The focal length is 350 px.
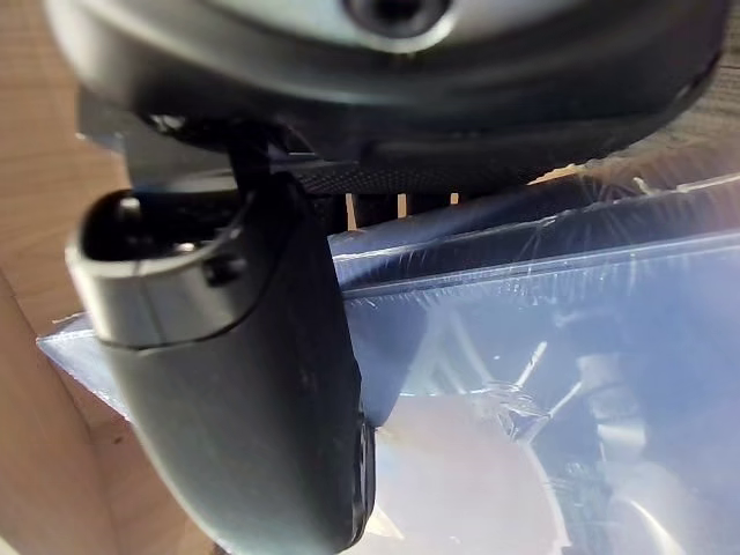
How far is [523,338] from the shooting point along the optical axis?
3.78 inches

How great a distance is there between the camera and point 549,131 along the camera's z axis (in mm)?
57

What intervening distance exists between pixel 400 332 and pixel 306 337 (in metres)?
0.04

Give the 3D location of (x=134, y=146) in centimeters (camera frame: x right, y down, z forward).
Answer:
(-3.8, -2.2, 5.5)

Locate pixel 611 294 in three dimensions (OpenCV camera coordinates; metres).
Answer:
(0.055, 0.003, 0.083)

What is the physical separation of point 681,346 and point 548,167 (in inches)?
2.39

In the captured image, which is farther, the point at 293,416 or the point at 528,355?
the point at 528,355

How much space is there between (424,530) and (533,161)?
175 mm

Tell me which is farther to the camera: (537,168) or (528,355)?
(528,355)

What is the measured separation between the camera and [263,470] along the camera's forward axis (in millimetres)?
70

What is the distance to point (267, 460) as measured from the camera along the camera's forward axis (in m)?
0.07

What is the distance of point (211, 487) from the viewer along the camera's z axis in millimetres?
71

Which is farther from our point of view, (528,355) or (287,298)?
(528,355)

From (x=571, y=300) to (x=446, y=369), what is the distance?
0.04 meters

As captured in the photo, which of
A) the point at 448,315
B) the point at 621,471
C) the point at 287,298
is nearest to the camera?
the point at 287,298

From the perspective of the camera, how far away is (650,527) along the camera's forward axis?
5.21 inches

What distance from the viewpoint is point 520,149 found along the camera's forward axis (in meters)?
0.06

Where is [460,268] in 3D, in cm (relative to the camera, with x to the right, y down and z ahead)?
(2.1, -0.4, 8.9)

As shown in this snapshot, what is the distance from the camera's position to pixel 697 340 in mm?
85

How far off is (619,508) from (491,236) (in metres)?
0.12

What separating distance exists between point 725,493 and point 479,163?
0.14 meters

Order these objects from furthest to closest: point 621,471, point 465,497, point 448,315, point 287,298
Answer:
point 465,497 → point 621,471 → point 448,315 → point 287,298

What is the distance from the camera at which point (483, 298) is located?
0.297 ft
